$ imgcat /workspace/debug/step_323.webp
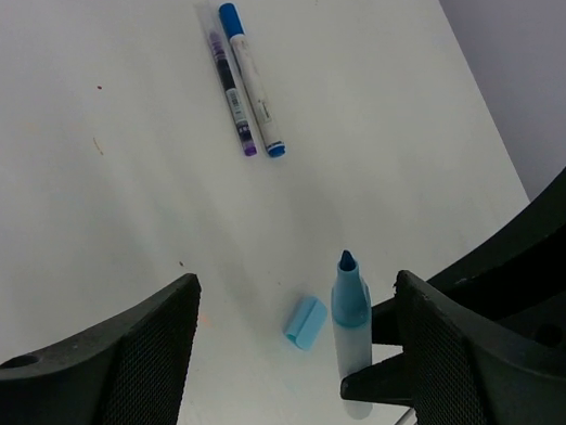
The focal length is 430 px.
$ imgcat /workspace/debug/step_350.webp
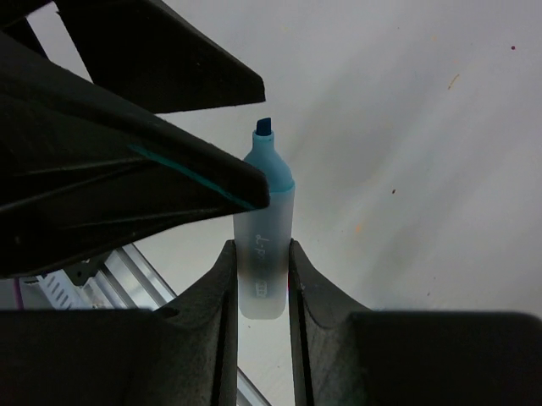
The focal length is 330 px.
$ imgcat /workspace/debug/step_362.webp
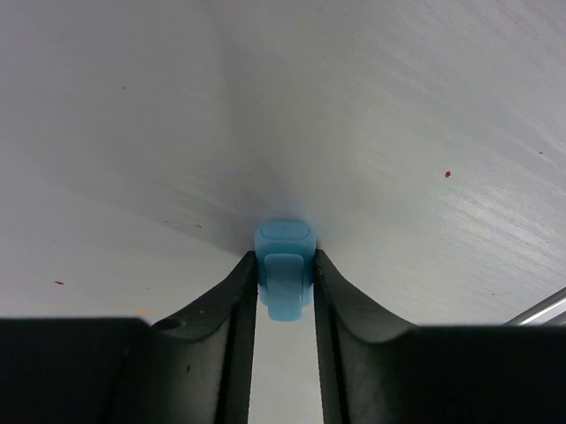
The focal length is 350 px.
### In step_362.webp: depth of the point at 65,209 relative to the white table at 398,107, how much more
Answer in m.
around 0.028 meters

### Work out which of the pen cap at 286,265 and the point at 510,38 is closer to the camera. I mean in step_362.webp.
the point at 510,38

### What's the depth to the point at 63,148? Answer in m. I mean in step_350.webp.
around 0.082 meters

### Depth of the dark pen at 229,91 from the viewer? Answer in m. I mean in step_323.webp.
around 0.363 meters

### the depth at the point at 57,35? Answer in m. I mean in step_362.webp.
around 0.096 meters

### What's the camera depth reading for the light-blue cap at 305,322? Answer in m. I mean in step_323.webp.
around 0.327 meters

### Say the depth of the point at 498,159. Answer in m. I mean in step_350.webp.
around 0.241 meters

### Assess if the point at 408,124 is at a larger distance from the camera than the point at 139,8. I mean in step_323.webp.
yes

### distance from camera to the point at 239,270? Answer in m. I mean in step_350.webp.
around 0.145 meters

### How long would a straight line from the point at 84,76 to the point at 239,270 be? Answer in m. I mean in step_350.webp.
around 0.393 meters

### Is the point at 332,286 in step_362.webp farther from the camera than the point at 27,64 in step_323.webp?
no

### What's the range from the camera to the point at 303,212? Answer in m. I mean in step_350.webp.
around 0.290 meters

